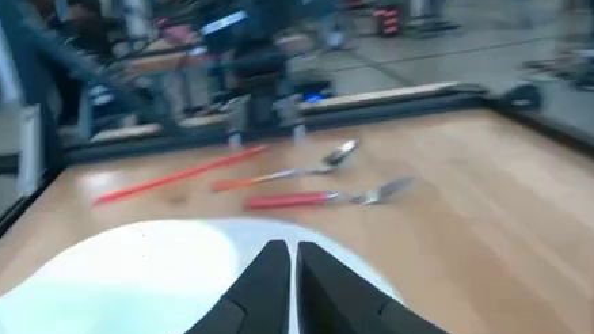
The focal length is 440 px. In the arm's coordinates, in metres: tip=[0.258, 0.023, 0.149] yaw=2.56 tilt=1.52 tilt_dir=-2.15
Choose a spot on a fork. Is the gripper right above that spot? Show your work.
Fork: at (326, 196)
Spot straight below the gripper: below the picture
Offset right in the picture ≈ 0.058 m
Offset up in the picture ≈ 0.377 m
Picture right, in the arm's axes = (cos(yaw), sin(yaw)) = (cos(2.56), sin(2.56)) = (-0.836, 0.549)
Picture up, in the arm's axes = (-sin(yaw), cos(yaw)) = (-0.549, -0.836)
Move = offset right × picture right + offset up × picture up = 0.058 × (-0.836, 0.549) + 0.377 × (-0.549, -0.836) = (-0.255, -0.283) m
New position = tip + move = (0.258, 0.023) + (-0.255, -0.283) = (0.003, -0.260) m
Distance to move = √((-0.255)² + (-0.283)²) = 0.381 m
Lined up (within 0.02 m)? 0.381 ≥ 0.02, so no
